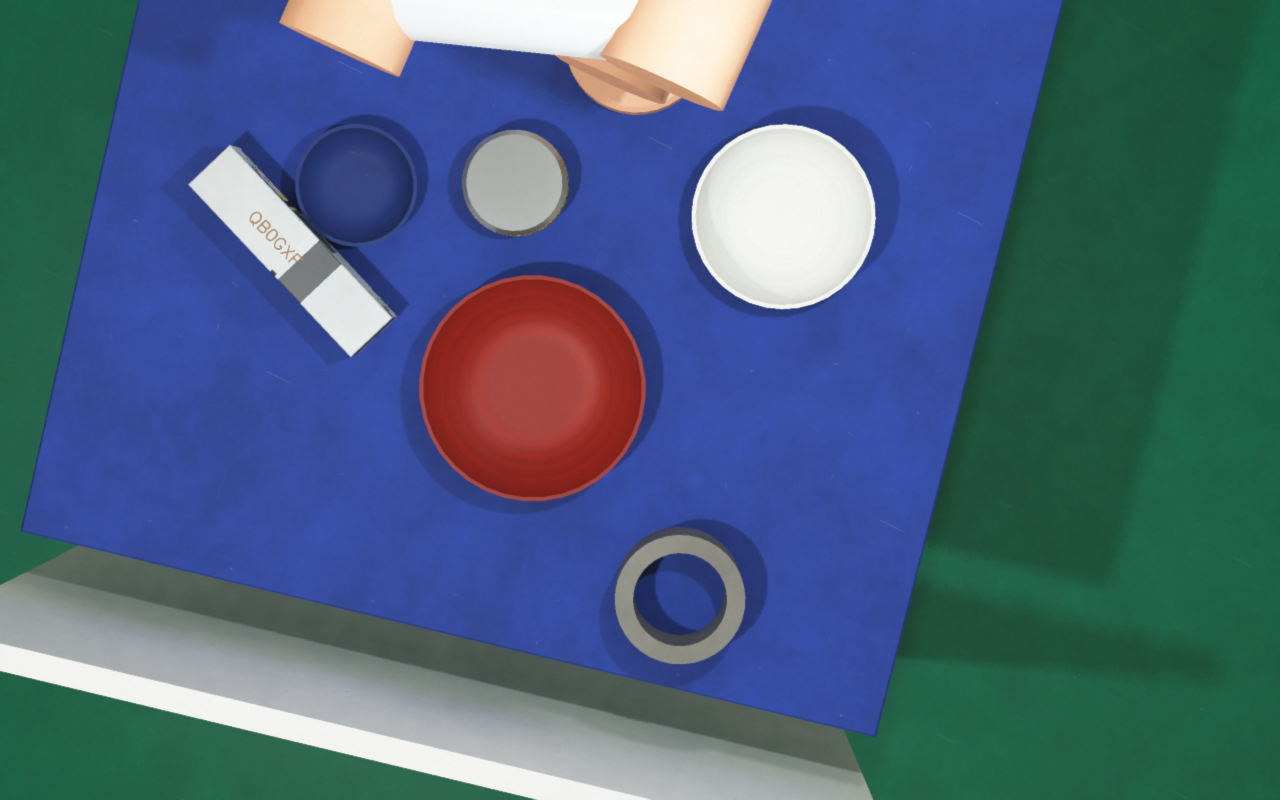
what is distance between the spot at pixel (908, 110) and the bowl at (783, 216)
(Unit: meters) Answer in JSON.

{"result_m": 0.13}

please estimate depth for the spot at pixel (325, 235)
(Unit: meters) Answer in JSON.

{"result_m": 1.58}

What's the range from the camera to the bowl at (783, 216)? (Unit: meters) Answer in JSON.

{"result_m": 1.60}

